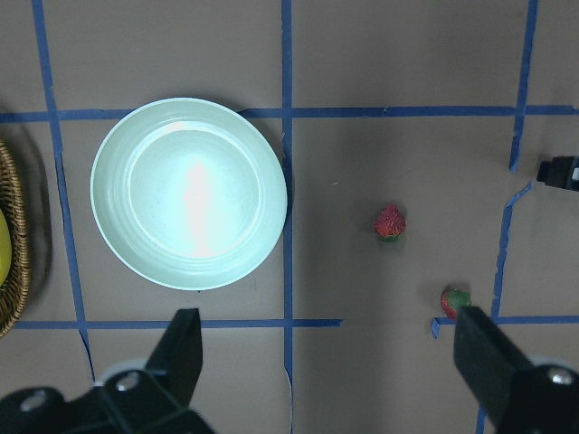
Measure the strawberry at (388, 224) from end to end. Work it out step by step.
Real size ≈ 3.3 cm
Edge pixels: (380, 212), (398, 238)
Apparent size = sqrt((398 - 380)^2 + (238 - 212)^2) = 32 px
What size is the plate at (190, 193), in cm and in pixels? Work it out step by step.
Real size ≈ 19.7 cm
Edge pixels: (90, 193), (286, 193)
Apparent size = 286 - 90 = 196 px
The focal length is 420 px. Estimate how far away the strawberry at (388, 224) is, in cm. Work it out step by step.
Distance from the camera = focal length * real size / apparent size = 420 * 3.3 / 32 = 43.3 cm
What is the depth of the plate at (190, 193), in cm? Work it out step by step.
Distance from the camera = focal length * real size / apparent size = 420 * 19.7 / 196 = 42.2 cm
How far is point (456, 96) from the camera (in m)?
0.428
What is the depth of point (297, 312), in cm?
48.6
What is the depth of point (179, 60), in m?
0.416
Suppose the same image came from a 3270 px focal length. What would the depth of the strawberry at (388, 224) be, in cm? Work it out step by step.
Distance from the camera = focal length * real size / apparent size = 3270 * 3.3 / 32 = 337.2 cm
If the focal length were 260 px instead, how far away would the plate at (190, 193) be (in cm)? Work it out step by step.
Distance from the camera = focal length * real size / apparent size = 260 * 19.7 / 196 = 26.1 cm
